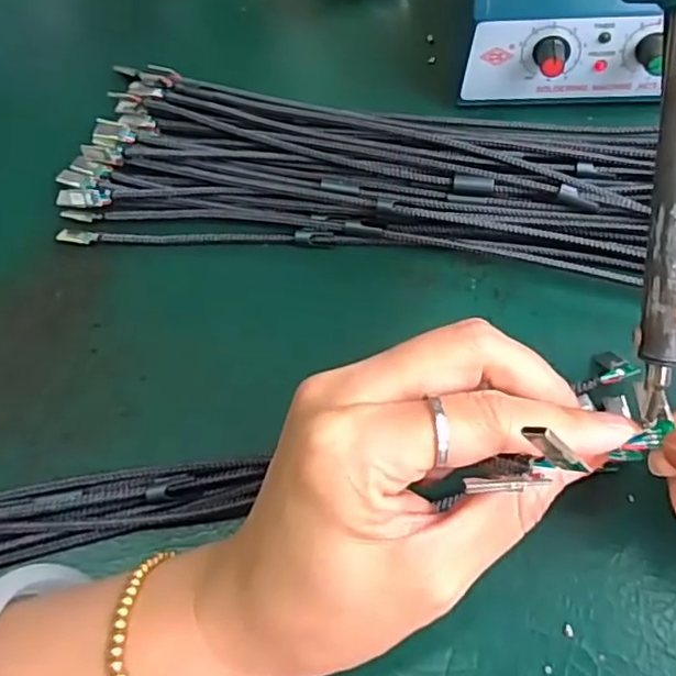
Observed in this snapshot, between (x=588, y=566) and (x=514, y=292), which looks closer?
(x=588, y=566)

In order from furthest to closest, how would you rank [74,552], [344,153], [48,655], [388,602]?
1. [344,153]
2. [74,552]
3. [48,655]
4. [388,602]

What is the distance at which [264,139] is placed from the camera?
0.32 m

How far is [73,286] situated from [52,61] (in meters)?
0.34

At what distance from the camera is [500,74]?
29.3cm

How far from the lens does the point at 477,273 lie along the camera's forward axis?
0.28m

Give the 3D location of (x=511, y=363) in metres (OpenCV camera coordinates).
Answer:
(0.048, 0.005, 0.177)

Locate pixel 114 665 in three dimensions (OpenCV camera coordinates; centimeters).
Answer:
(-5.5, 8.1, 19.8)

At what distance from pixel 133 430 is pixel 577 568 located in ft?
0.59

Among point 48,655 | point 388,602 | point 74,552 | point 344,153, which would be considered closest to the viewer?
point 388,602

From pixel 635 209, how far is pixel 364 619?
0.620 ft

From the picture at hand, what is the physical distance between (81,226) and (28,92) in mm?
301

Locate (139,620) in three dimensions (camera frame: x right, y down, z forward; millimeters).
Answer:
(-51, 73, 206)

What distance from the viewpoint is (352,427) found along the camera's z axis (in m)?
0.17

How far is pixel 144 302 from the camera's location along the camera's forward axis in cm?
30.5

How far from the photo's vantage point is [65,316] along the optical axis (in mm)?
311

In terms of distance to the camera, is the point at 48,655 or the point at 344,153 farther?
the point at 344,153

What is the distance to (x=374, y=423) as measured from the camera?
166mm

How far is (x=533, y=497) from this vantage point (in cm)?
17.8

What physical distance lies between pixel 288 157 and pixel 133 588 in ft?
0.61

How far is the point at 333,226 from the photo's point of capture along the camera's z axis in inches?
11.63

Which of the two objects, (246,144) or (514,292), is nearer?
(514,292)

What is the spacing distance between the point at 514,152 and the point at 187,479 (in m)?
0.19
